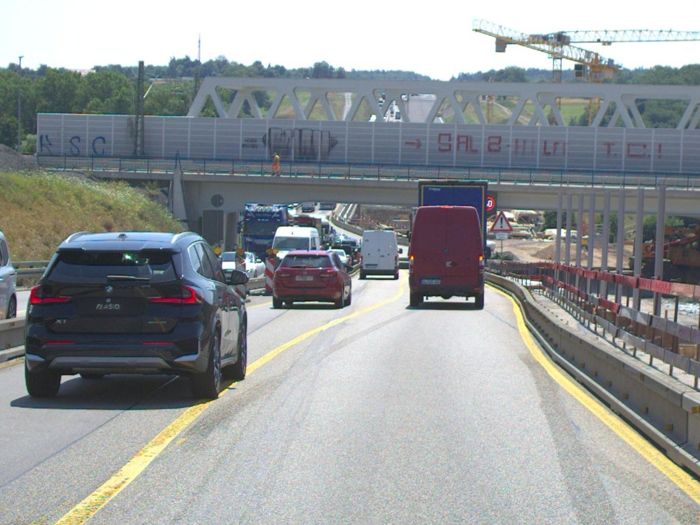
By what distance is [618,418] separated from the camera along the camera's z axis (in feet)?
53.8

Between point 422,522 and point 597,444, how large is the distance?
180 inches

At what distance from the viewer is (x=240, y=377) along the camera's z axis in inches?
784

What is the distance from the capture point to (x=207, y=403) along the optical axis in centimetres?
1748

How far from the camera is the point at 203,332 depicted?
16.7 m

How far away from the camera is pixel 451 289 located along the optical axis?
47.0 meters

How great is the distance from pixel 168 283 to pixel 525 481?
217 inches

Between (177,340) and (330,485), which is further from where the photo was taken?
(177,340)

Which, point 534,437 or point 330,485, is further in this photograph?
point 534,437

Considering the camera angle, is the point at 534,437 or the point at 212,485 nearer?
the point at 212,485

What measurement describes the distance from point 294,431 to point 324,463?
2.16 metres

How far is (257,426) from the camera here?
1530 cm

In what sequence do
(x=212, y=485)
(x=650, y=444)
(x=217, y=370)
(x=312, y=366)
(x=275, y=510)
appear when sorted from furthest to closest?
1. (x=312, y=366)
2. (x=217, y=370)
3. (x=650, y=444)
4. (x=212, y=485)
5. (x=275, y=510)

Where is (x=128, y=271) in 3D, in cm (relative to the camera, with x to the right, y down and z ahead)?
(-208, 8, 1735)

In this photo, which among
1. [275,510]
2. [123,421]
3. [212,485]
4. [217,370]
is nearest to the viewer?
[275,510]

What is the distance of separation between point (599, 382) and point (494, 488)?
9316 mm

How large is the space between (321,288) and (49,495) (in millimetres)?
34168

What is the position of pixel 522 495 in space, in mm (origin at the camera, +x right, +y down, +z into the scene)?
(1054, 1415, 11300)

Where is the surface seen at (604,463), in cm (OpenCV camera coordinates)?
(180, 141, 1306)

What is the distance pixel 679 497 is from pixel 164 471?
3.38 m

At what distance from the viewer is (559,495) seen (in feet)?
37.1

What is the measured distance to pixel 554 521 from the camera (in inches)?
408

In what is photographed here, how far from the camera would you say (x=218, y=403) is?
1728cm
